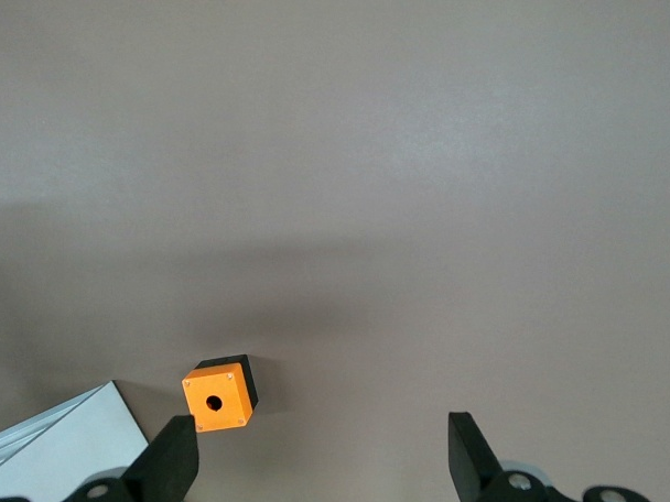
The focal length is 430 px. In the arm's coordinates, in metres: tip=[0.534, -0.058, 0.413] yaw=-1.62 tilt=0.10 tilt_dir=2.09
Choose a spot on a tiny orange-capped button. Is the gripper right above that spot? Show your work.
Tiny orange-capped button: at (219, 388)
Where the gripper would land: (366, 257)
Gap right in the image ≈ -0.190 m
Gap up in the image ≈ -0.163 m
Image right, in the arm's axes = (cos(yaw), sin(yaw)) = (cos(-1.62), sin(-1.62)) = (-0.049, -0.999)
Image up, in the arm's axes = (-sin(yaw), cos(yaw)) = (0.999, -0.049)
Move = gap right × image right + gap up × image up = -0.190 × (-0.049, -0.999) + (-0.163) × (0.999, -0.049) = (-0.154, 0.198) m
New position = tip + move = (0.534, -0.058) + (-0.154, 0.198) = (0.380, 0.140) m
Distance to move = √((-0.154)² + 0.198²) = 0.251 m
Lined up (within 0.02 m)? 0.251 ≥ 0.02, so no
